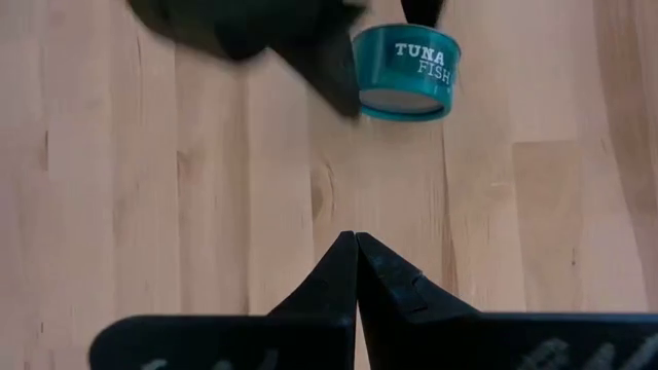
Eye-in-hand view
### How far does the camera sit from the can @ 405,70?
A. 6.6 inches
B. 3.5 inches
C. 23.7 inches
D. 12.5 inches
A. 6.6 inches

### What is the distance between the camera and the point at 26,226?
A. 15.3 inches
B. 9.3 inches
B. 9.3 inches

### From the camera's point of view, is the point at 357,261 or the point at 486,126 farther away?
A. the point at 486,126
B. the point at 357,261
A. the point at 486,126

